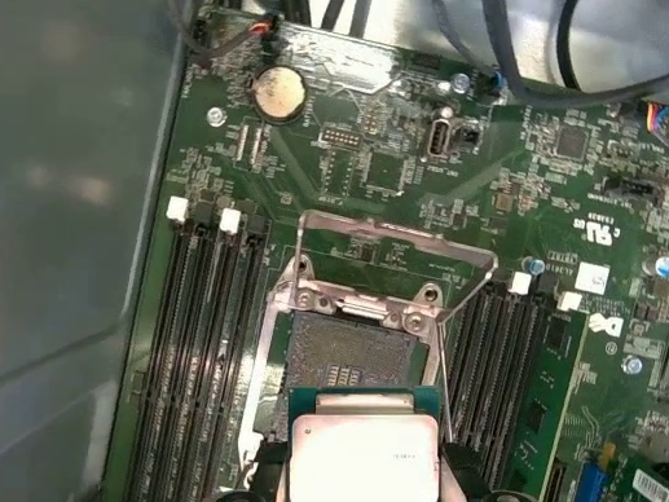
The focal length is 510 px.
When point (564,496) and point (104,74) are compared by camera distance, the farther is point (564,496).
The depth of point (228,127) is 21.3 cm.
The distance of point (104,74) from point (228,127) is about 6.6 cm.
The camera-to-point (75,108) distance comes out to 13.9 cm.
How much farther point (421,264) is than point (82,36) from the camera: 8.1 cm.
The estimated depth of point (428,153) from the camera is 20.6 cm.
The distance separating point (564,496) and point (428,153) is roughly 16.2 cm.
